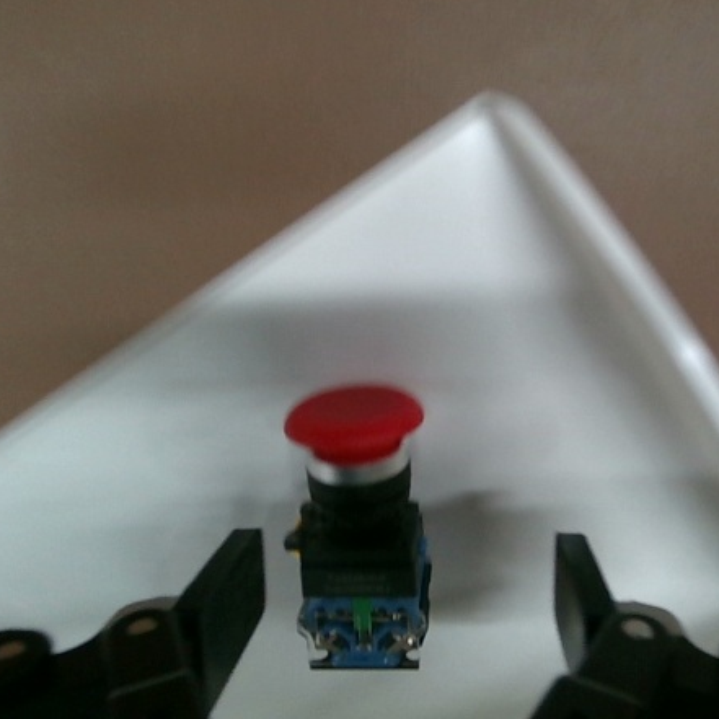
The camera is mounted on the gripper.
> Does the width of the red button exceed 0.64 inches? True or false?
True
